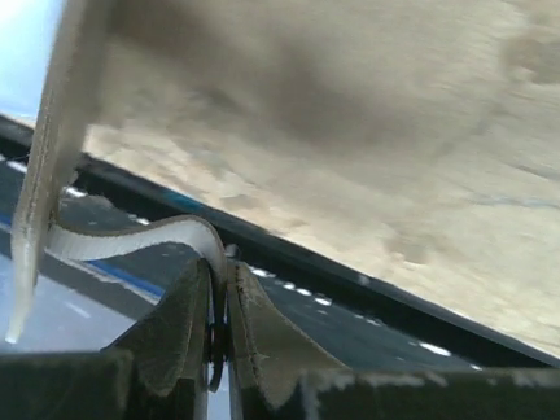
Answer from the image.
the point at (23, 68) depth estimate (centimetres): 15
greater camera distance (the point at (249, 287), the point at (0, 162)): point at (0, 162)
Euclidean distance the point at (440, 218) to the point at (396, 43) (centimetres): 6
Euclidean the point at (476, 281)–the point at (23, 68) (centimetres): 15
the point at (476, 281) vs the point at (303, 272) closest: point at (476, 281)
far object the point at (440, 218) vs the point at (396, 43): point at (440, 218)
Distance (the point at (303, 272), the point at (249, 287)) (centimetres): 10
